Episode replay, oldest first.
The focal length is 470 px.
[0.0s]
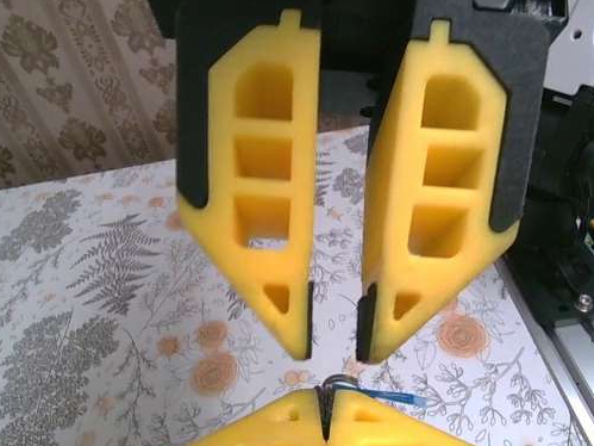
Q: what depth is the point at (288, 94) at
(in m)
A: Somewhere near 0.091 m.
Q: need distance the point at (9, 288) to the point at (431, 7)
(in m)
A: Approximately 0.540 m.
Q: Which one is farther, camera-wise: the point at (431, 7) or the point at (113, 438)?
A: I'd go with the point at (113, 438).
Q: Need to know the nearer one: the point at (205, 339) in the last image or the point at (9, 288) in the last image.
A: Should be the point at (205, 339) in the last image.
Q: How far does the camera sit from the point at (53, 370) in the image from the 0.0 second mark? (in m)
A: 0.407 m or so.
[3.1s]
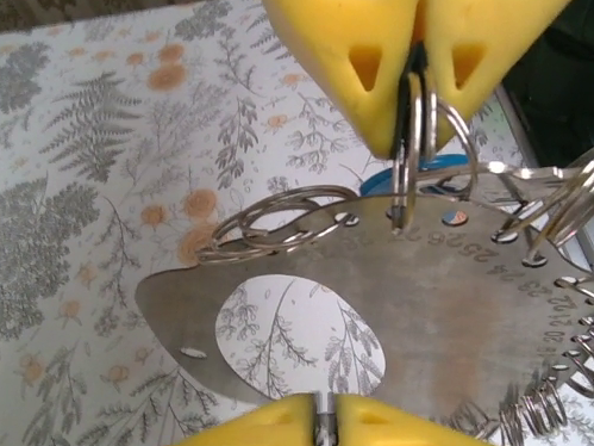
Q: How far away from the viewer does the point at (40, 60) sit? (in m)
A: Estimated at 0.537 m.
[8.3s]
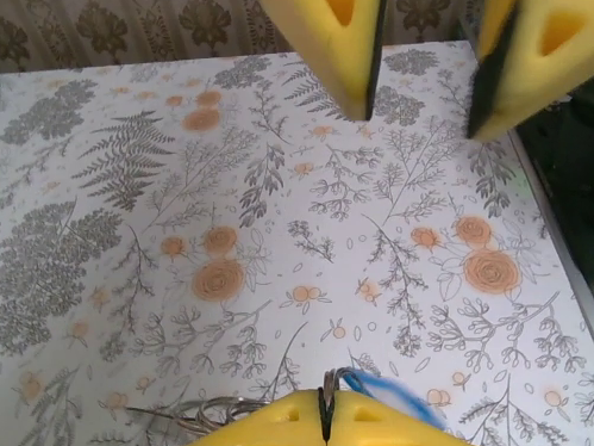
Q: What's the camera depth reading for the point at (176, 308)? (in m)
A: It's about 0.340 m away.
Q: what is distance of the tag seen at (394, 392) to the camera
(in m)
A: Around 0.277 m.
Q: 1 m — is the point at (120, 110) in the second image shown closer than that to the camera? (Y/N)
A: Y
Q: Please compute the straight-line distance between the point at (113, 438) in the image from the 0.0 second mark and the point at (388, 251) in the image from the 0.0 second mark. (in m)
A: They're about 0.343 m apart.
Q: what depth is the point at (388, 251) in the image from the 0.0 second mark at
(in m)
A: I'd estimate 0.087 m.
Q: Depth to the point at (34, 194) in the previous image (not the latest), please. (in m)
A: It's about 0.415 m away.
